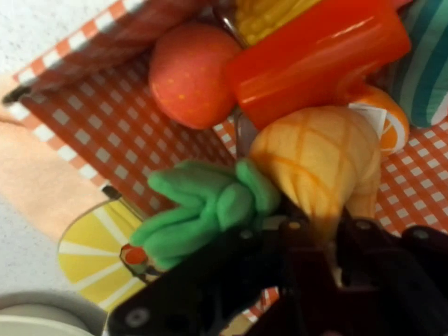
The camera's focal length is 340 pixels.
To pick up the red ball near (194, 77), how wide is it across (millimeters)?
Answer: roughly 36 millimeters
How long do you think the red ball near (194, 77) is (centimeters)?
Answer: 5.1 centimeters end to end.
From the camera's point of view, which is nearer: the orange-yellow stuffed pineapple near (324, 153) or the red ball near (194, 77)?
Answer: The orange-yellow stuffed pineapple is the nearer one.
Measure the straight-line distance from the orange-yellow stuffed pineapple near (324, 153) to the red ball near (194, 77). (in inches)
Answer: Close to 2.8 inches.
